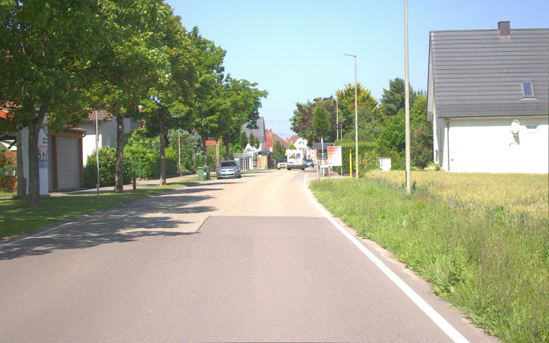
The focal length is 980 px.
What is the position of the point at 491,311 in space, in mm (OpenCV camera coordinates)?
(1954, 1273, 8750)

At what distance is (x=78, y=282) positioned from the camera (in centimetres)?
1200

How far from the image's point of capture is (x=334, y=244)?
656 inches

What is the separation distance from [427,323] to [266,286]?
298 cm

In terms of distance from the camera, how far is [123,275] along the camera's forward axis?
12526 millimetres

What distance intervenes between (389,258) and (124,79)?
1945cm

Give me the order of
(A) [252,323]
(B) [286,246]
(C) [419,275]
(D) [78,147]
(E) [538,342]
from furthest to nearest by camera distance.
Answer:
(D) [78,147]
(B) [286,246]
(C) [419,275]
(A) [252,323]
(E) [538,342]

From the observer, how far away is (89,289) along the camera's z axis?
37.3 ft

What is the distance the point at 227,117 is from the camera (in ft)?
258

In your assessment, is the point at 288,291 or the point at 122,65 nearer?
the point at 288,291

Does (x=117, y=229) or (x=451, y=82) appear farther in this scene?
(x=451, y=82)

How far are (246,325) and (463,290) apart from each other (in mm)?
2653

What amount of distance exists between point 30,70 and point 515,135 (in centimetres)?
4057

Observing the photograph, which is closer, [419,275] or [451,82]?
[419,275]

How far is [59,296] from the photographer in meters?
11.0

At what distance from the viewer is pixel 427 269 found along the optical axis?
1270cm

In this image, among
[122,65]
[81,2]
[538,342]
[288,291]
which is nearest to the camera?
[538,342]

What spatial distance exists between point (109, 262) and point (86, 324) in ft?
17.1

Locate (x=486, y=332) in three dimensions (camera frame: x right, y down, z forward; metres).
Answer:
(1.85, 1.41, 8.48)

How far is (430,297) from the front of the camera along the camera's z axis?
34.8 feet

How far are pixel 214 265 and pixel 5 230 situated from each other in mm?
8909

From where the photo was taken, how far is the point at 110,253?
50.9 ft

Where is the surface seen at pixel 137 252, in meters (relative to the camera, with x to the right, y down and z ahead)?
(-2.13, 1.32, 15.41)
